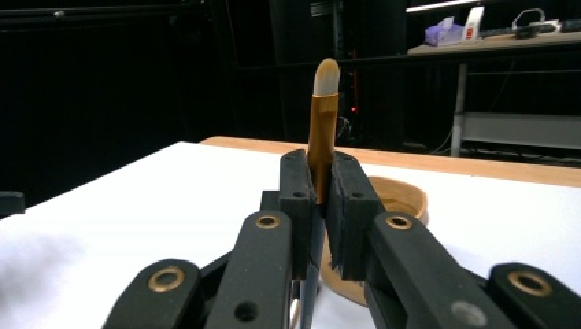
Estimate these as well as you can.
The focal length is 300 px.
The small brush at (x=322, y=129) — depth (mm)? 93 mm
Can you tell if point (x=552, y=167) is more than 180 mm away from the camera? yep
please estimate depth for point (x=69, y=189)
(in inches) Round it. 43 in
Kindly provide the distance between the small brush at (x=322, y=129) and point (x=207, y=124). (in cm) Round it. 163 cm
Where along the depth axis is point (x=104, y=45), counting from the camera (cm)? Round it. 115 cm
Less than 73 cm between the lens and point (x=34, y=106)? nope
